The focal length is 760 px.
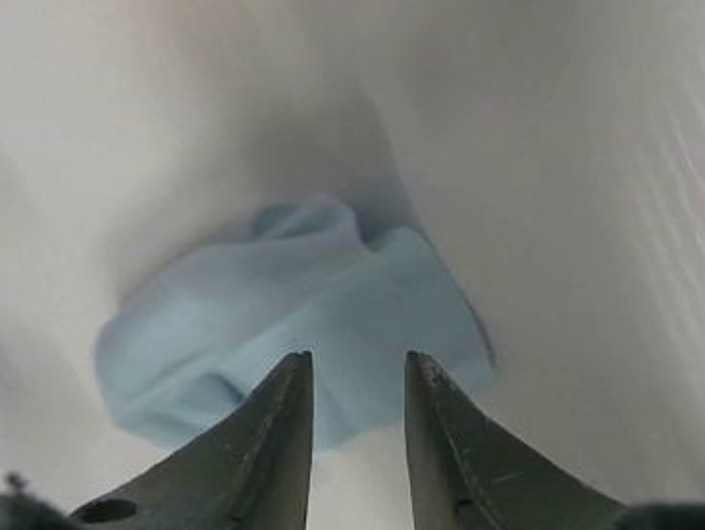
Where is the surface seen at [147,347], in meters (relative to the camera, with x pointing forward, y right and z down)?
(0.220, -0.060, 0.024)

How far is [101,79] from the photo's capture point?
21.3 cm

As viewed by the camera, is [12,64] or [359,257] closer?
[359,257]

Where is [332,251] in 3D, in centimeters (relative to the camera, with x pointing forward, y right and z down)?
(19.6, -0.6, -0.4)

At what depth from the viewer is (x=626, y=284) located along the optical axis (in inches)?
6.94

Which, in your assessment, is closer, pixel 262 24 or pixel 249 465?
pixel 249 465

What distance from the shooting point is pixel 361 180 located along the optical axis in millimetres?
193

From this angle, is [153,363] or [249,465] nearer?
[249,465]

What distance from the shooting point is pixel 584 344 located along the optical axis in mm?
188

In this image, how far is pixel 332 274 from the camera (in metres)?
0.201

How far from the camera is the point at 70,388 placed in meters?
0.283

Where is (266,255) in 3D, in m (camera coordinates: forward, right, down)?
(0.201, -0.023, -0.003)

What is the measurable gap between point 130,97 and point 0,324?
122 millimetres

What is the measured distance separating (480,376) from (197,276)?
0.271 ft

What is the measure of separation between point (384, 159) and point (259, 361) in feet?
0.246

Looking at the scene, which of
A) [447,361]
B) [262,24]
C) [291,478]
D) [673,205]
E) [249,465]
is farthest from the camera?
[447,361]

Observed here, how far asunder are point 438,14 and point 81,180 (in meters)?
0.126

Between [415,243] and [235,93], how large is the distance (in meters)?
0.061

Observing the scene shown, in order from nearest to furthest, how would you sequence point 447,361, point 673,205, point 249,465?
1. point 249,465
2. point 673,205
3. point 447,361

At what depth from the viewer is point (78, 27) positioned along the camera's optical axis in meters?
0.208

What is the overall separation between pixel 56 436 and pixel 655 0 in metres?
0.264

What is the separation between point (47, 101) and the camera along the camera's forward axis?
225 mm

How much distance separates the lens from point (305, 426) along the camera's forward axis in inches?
5.10
